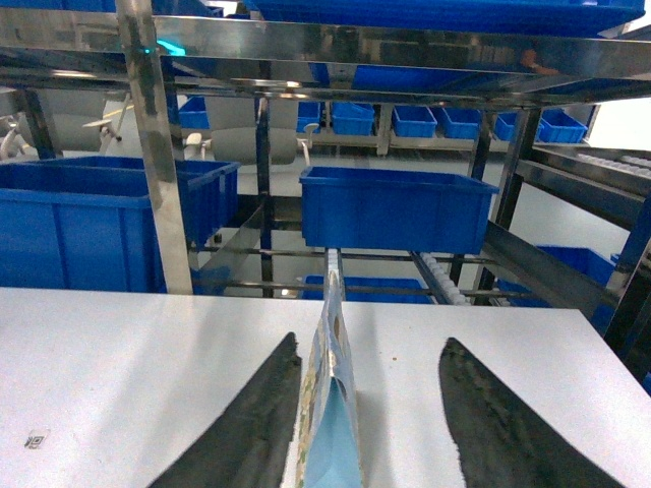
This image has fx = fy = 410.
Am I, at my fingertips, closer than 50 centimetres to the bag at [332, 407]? yep
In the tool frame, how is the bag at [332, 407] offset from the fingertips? 1.3 centimetres left, 15.7 centimetres down and 10.9 centimetres forward
